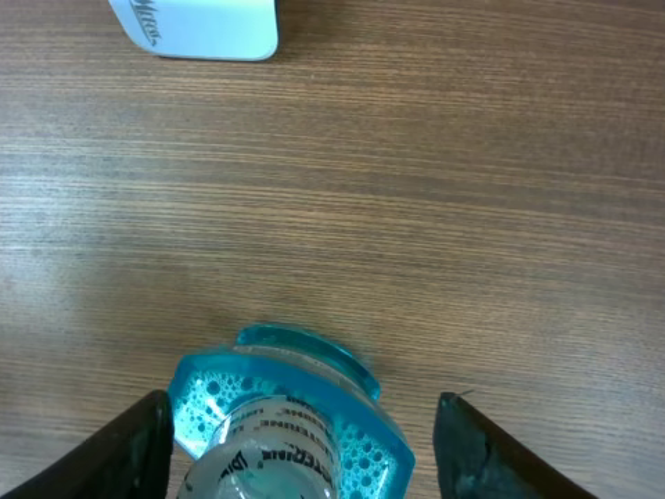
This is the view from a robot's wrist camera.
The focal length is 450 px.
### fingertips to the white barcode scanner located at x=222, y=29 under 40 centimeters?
Yes.

